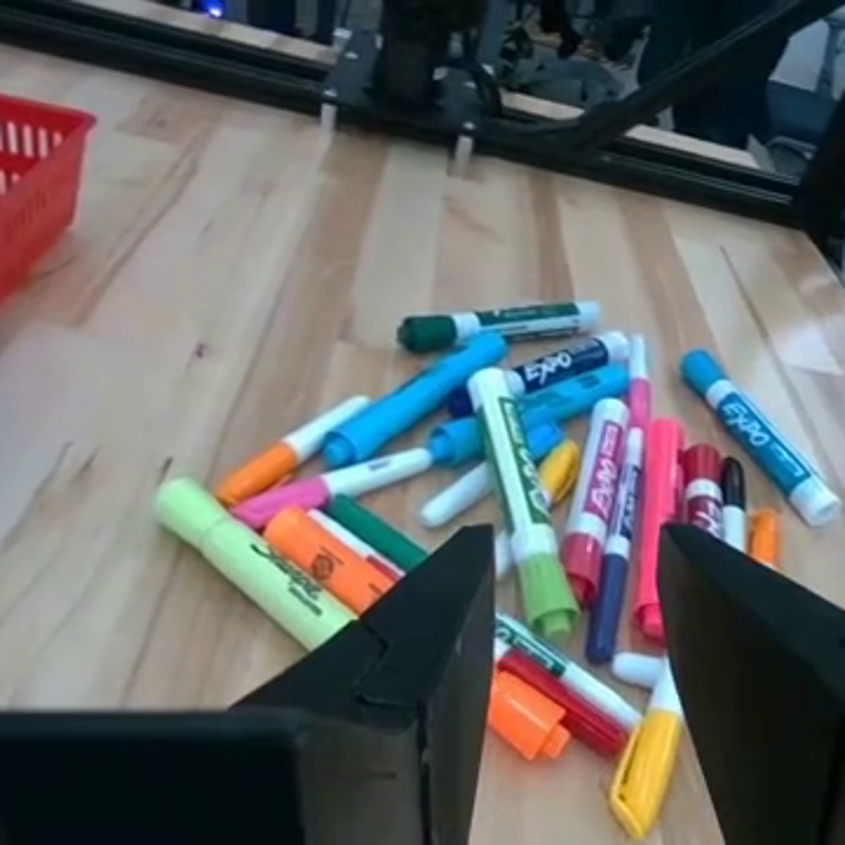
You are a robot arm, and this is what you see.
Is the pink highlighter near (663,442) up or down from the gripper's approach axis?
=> It's down in the gripper's frame.
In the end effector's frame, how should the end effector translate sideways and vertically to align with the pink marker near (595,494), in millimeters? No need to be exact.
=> Move 22 mm right and 76 mm down.
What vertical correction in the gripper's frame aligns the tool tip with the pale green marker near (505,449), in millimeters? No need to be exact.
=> Move 55 mm down.
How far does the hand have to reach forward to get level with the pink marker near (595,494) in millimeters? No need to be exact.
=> Around 188 mm forward.
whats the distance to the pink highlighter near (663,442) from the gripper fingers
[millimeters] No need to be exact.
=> I estimate 250 mm.
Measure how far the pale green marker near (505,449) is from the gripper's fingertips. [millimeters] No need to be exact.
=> Around 192 mm, I'd say.
